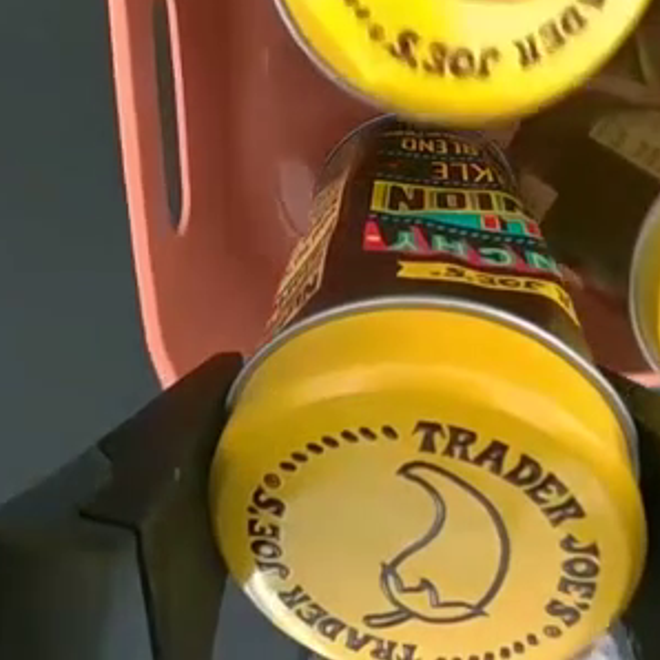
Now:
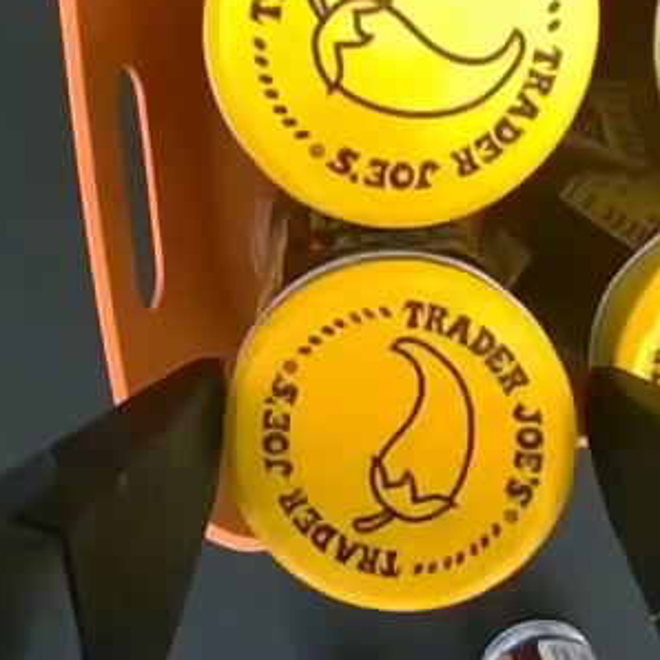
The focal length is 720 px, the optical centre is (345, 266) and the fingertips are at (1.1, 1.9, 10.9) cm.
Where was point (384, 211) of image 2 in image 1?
[441, 101]
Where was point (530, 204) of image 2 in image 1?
[558, 142]
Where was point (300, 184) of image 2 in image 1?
[356, 67]
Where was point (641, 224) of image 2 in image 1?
out of view
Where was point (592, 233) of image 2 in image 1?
[625, 169]
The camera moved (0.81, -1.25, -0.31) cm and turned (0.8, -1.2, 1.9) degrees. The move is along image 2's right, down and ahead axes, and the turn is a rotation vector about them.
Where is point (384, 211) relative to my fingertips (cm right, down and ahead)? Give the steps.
Match in image 1: (441, 101)
Lens distortion: small
Without the rotation = (441, 101) rotated by (-0.8, 1.2, -1.9) degrees = (451, 108)
Parallax in y = 108 − 211 = -103 px
Pixels from centre = 108 − 266 = -158 px
Depth = (focal length × move down − pixels from centre × move ahead) / parallax = (720 × (-1.25) − (-158) × (-0.31)) / (-103) = (-900 − 48.98) / (-103) = -948.98 / (-103) = 9.2 cm
Right of the camera = (x − centre x) × depth / focal length = (384 − 345) × 9.2 / 720 = 0.5 cm
Down from the camera = (y − centre y) × depth / focal length = (211 − 266) × 9.2 / 720 = -0.7 cm
From the fingertips = (right, down, depth) − fingertips = (0.5, -0.7, 9.2) − (1.1, 1.9, 10.9) = (-0.6, -2.6, -1.7) cm
Between the fingers? no
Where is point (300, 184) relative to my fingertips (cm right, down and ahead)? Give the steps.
Match in image 1: (356, 67)
Lens distortion: small
Without the rotation = (356, 67) rotated by (-0.8, 1.2, -1.9) degrees = (365, 77)
Parallax in y = 77 − 184 = -107 px
Pixels from centre = 77 − 266 = -189 px
Depth = (focal length × move down − pixels from centre × move ahead) / parallax = (720 × (-1.25) − (-189) × (-0.31)) / (-107) = (-900 − 58.59) / (-107) = -958.59 / (-107) = 9.0 cm
Right of the camera = (x − centre x) × depth / focal length = (300 − 345) × 9.0 / 720 = -0.6 cm
Down from the camera = (y − centre y) × depth / focal length = (184 − 266) × 9.0 / 720 = -1.0 cm
From the fingertips = (right, down, depth) − fingertips = (-0.6, -1.0, 9.0) − (1.1, 1.9, 10.9) = (-1.7, -2.9, -1.9) cm
Between the fingers? no
